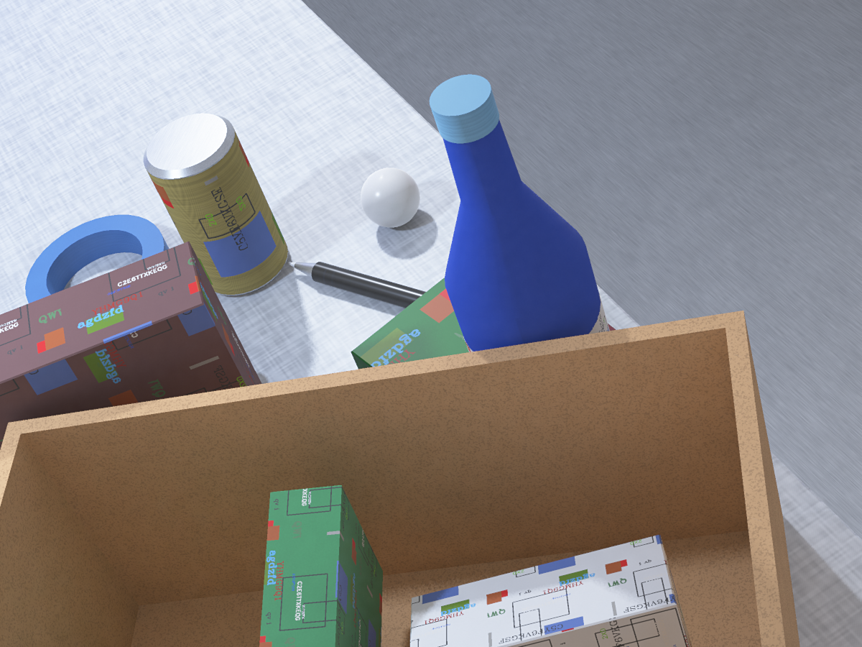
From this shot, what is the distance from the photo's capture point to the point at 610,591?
787 millimetres

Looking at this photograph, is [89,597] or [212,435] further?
[89,597]

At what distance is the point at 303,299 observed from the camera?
1159 mm

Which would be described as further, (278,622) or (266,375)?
(266,375)

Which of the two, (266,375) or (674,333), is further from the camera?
(266,375)

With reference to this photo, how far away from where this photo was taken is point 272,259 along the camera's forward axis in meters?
1.169

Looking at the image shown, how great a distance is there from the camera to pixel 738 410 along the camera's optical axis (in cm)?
76.6

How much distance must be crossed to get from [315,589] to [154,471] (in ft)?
0.492

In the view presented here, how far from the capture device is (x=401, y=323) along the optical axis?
1.006 metres

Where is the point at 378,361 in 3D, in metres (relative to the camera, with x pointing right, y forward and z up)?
(-0.032, 0.988, -0.023)

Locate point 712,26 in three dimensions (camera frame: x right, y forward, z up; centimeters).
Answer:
(41.9, 243.7, 44.1)

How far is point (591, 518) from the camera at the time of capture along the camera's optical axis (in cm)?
92.0

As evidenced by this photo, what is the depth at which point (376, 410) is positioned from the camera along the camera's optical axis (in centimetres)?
86.1

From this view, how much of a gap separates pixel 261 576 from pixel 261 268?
10.60 inches

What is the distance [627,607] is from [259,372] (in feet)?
1.374

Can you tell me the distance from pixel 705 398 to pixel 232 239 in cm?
41.8

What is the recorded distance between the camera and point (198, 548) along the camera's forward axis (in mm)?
956
